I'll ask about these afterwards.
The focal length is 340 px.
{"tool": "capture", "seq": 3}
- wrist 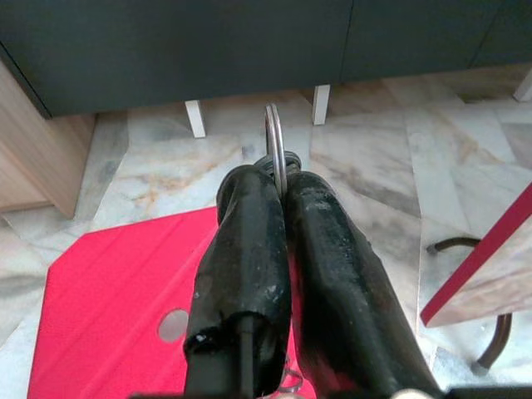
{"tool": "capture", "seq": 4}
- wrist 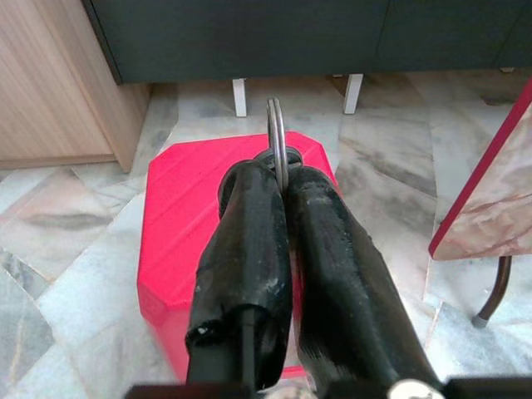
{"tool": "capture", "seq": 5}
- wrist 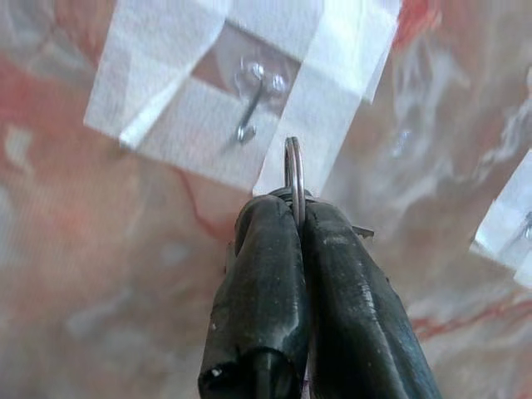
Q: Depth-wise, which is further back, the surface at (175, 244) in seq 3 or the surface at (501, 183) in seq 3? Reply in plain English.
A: Between the surface at (175, 244) in seq 3 and the surface at (501, 183) in seq 3, the one lying at greater depth is the surface at (501, 183) in seq 3.
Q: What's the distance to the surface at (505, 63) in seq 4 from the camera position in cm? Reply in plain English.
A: The distance from the camera to the surface at (505, 63) in seq 4 is 100.2 cm.
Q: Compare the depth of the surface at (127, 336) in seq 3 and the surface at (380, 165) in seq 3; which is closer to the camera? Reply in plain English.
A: Between the surface at (127, 336) in seq 3 and the surface at (380, 165) in seq 3, the one more in the foreground is the surface at (127, 336) in seq 3.
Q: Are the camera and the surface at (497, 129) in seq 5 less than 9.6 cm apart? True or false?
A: false
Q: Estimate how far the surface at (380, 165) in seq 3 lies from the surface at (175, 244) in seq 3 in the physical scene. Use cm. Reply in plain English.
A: Straight-line distance, the surface at (175, 244) in seq 3 to the surface at (380, 165) in seq 3: 79.6 cm.
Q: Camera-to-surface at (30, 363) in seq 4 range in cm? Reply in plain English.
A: Looking through the camera, the surface at (30, 363) in seq 4 is about 72.3 cm away.
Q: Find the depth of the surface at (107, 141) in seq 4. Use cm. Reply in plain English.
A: The range from the camera to the surface at (107, 141) in seq 4 is 95.7 cm.
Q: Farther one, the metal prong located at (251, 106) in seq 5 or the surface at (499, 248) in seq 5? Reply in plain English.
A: Between the metal prong located at (251, 106) in seq 5 and the surface at (499, 248) in seq 5, the object deeper in the scene is the surface at (499, 248) in seq 5.
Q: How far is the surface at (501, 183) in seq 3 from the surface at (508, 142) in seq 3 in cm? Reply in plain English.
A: The straight-line distance between the surface at (501, 183) in seq 3 and the surface at (508, 142) in seq 3 is 18.1 cm.
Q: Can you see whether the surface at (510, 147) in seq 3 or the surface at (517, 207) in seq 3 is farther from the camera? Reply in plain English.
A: When the surface at (510, 147) in seq 3 and the surface at (517, 207) in seq 3 are compared by camera distance, the farther is the surface at (510, 147) in seq 3.
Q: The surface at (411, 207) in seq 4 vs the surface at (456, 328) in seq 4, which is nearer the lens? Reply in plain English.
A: Of the surface at (411, 207) in seq 4 and the surface at (456, 328) in seq 4, nearest the camera position is the surface at (456, 328) in seq 4.
